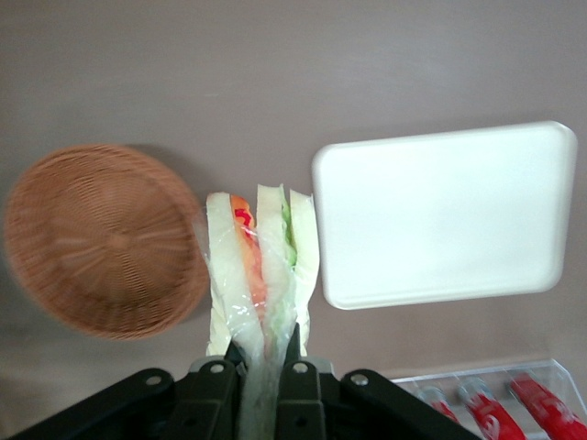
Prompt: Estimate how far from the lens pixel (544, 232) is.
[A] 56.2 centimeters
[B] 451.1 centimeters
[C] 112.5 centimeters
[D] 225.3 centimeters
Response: [A] 56.2 centimeters

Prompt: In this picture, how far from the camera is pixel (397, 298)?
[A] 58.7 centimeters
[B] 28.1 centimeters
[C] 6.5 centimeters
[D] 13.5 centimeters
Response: [A] 58.7 centimeters

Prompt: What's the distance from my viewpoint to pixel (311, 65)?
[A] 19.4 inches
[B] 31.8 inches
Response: [A] 19.4 inches

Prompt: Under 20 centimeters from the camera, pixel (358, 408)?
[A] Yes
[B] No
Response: [A] Yes

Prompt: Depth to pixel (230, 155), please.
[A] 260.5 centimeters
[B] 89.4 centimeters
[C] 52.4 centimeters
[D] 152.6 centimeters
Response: [C] 52.4 centimeters

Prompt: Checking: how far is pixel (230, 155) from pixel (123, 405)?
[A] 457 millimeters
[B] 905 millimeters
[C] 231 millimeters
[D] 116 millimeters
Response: [A] 457 millimeters

